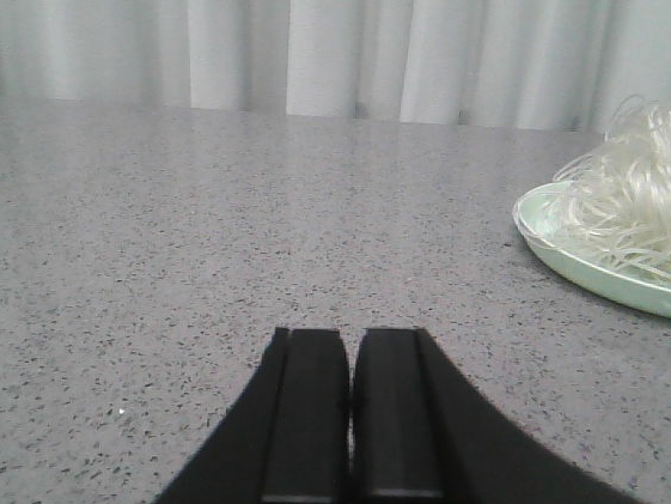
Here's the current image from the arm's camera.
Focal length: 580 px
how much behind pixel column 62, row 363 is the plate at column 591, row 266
The plate at column 591, row 266 is 2.4 inches farther back.
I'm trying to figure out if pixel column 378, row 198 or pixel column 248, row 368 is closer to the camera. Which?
The nearer one is pixel column 248, row 368.
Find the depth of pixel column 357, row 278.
12.9 inches or so.
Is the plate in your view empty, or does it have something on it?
It has a heap of thin, pale strands on it.
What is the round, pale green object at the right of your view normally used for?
Holding or serving food
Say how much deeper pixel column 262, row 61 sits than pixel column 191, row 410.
That's about 18.4 inches.
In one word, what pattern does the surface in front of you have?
Speckled
